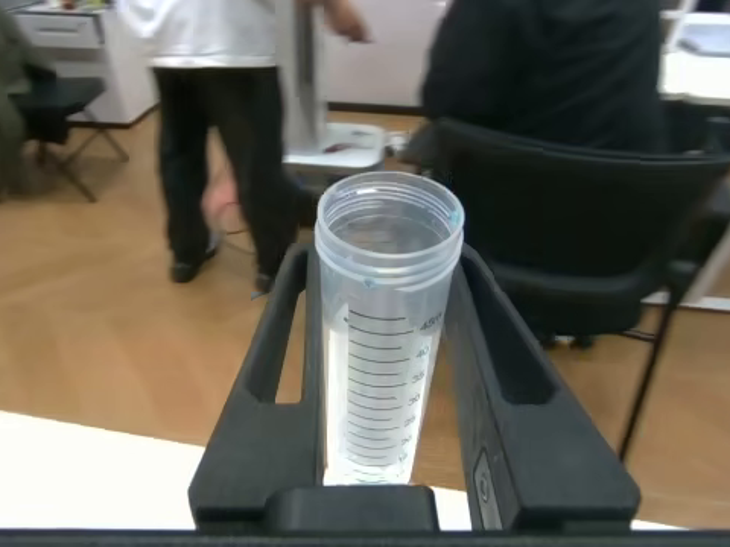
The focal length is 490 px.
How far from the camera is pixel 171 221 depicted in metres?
1.544

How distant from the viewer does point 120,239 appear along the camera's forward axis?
187.2 centimetres

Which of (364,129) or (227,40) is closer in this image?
(227,40)

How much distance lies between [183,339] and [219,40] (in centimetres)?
84.3

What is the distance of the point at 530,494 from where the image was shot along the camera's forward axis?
7.1 centimetres

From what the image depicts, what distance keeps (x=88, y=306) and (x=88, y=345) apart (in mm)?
191

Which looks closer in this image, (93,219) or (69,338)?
(69,338)

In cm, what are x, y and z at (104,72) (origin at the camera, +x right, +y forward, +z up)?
(-142.7, 259.3, 110.3)

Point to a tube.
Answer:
(385, 365)

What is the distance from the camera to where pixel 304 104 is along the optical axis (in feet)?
5.745

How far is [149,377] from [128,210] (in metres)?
0.986

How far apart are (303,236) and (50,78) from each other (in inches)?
54.73

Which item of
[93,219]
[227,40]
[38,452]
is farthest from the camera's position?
[93,219]

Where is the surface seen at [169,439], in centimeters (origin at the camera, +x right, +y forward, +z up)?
(-48.4, 118.9, -41.3)

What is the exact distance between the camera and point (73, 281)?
1660mm

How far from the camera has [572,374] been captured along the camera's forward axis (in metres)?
1.394

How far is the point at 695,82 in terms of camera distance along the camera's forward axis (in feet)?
4.053

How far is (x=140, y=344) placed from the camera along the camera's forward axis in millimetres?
1440
